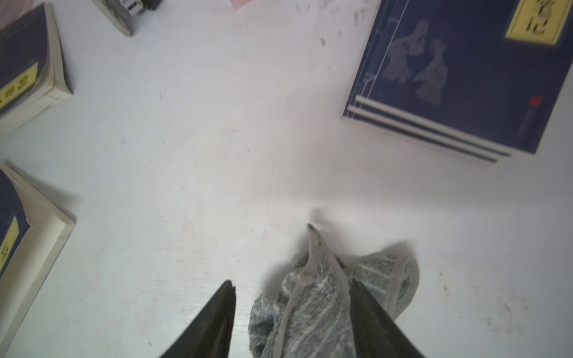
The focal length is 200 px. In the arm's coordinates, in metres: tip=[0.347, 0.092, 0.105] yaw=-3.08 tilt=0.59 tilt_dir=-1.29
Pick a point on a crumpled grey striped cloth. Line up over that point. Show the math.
Crumpled grey striped cloth: at (319, 297)
Where the gripper would land: (301, 248)
Error right in the picture ≈ 0.016 m
Error up in the picture ≈ -0.019 m
Picture right, in the arm's axes = (cos(yaw), sin(yaw)) = (cos(-3.08), sin(-3.08)) = (-0.998, -0.062)
Picture up, in the arm's axes = (-sin(yaw), cos(yaw)) = (0.062, -0.998)
Move = error right * picture right + error up * picture up = 0.016 * (-0.998, -0.062) + (-0.019) * (0.062, -0.998) = (-0.017, 0.018) m
New position = tip + move = (0.347, 0.092) + (-0.017, 0.018) = (0.330, 0.110) m
Distance to move = sqrt((-0.017)^2 + 0.018^2) = 0.025 m
Already lined up (within 0.02 m)? 0.025 >= 0.02, so no
